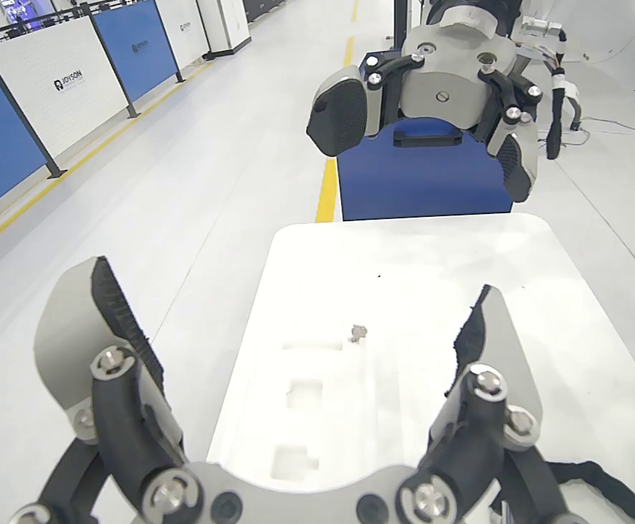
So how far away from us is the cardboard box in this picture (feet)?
This photo doesn't show any cardboard box.
quick q: the blue box under 1.7 ft from the cam?
nope
